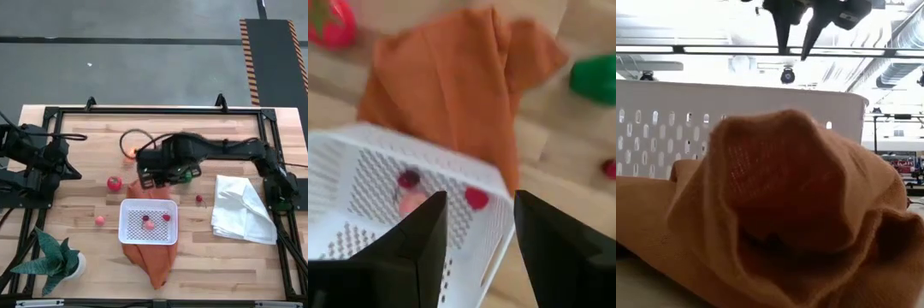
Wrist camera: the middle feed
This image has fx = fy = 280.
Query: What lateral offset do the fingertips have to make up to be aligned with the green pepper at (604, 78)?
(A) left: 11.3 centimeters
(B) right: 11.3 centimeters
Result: B
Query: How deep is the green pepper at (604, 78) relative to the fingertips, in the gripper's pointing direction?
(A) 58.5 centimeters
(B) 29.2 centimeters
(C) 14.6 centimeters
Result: C
